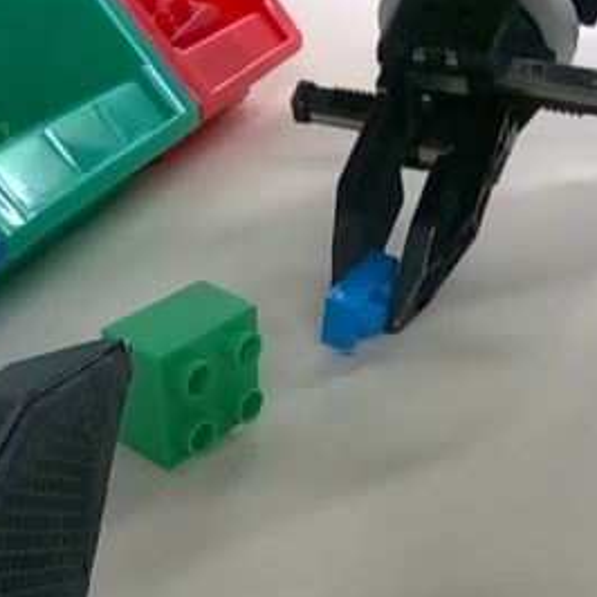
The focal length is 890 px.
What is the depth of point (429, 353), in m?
0.245
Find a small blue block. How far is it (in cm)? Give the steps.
Position in the image: (355, 315)
Endpoints: (330, 294), (389, 306)
Apparent size = √((389 − 330)² + (306 − 294)²) = 60 px
Actual size ≈ 1.7 cm
Distance = focal length × actual size ÷ apparent size = 890 × 1.7 ÷ 60 = 25.2 cm
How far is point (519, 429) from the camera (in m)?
0.218
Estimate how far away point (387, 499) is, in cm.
19.6
